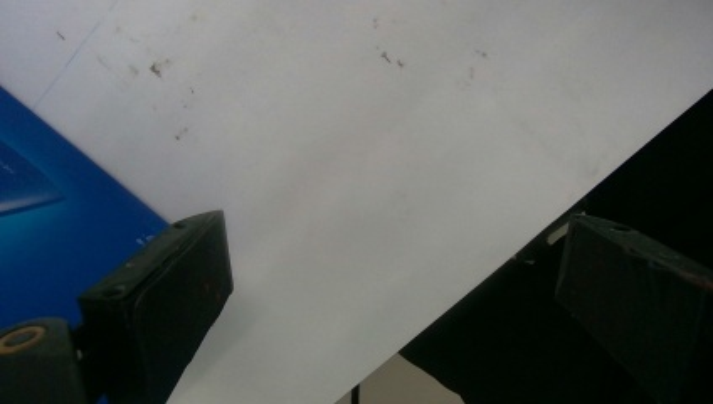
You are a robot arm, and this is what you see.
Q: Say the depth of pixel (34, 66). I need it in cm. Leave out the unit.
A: 21.1
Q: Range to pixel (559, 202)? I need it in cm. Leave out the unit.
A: 25.2
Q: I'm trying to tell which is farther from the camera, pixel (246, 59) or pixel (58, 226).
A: pixel (246, 59)
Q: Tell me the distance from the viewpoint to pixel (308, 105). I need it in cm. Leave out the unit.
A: 22.5
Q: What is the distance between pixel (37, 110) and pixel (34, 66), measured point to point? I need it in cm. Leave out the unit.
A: 2.5
